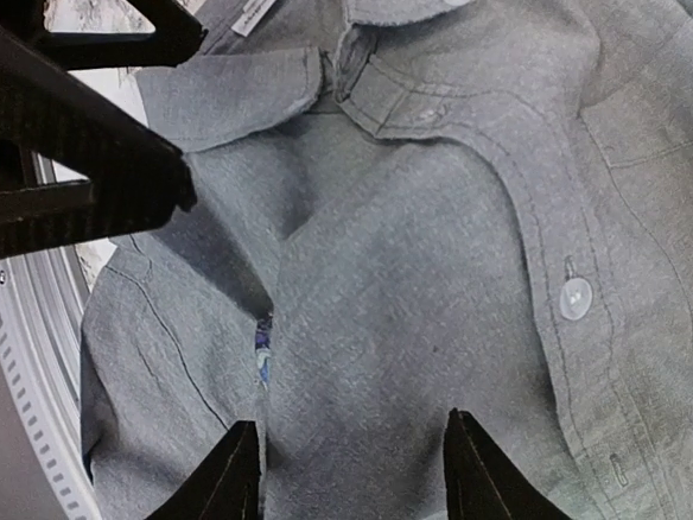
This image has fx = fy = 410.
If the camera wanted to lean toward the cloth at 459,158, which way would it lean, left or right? right
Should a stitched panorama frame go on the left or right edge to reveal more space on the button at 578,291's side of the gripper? right
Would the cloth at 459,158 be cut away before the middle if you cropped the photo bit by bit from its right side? yes
